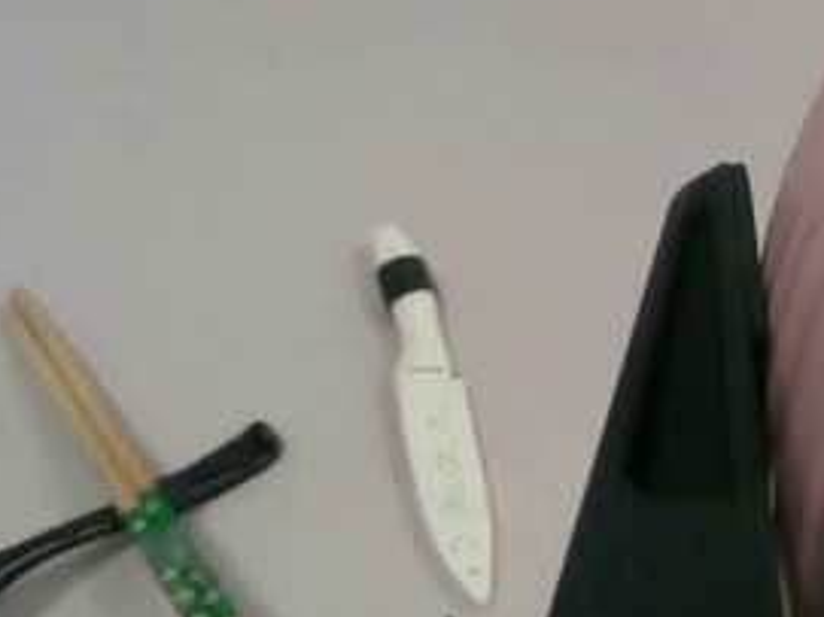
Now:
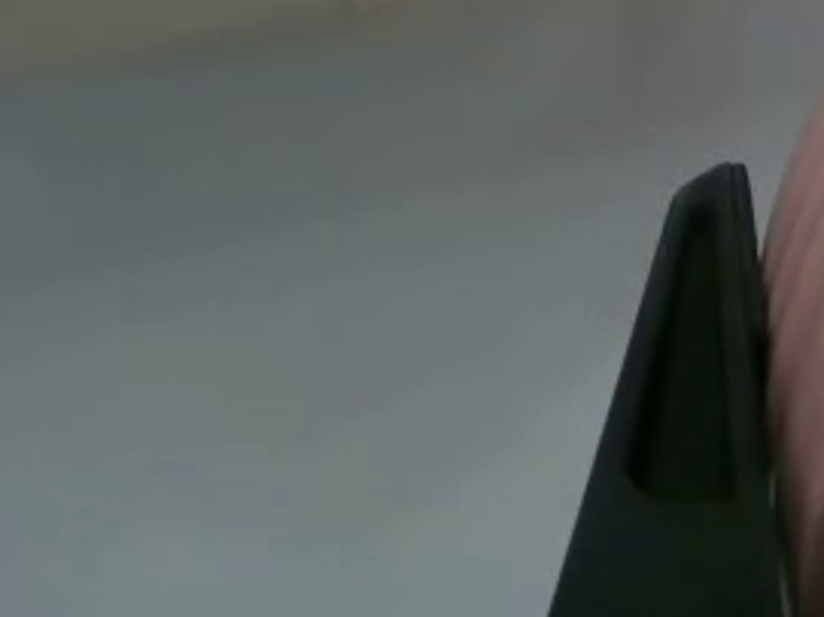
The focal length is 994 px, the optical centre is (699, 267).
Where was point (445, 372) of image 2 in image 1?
out of view
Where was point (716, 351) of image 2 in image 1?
on the gripper
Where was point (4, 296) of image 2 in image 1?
out of view
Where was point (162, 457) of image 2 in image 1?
out of view
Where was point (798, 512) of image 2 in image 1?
on the gripper
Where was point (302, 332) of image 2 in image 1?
out of view
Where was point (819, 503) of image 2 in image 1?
on the gripper
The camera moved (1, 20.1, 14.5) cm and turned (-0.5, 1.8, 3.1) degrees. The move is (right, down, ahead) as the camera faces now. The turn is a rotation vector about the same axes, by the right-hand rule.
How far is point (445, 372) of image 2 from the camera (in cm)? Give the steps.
Same point in image 1: out of view, so can't triangulate
Estimated depth ≈ 26.7 cm
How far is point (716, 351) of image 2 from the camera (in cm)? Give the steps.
Same point in image 1: it moves with the camera, so can't triangulate
Estimated depth ≈ 9.5 cm
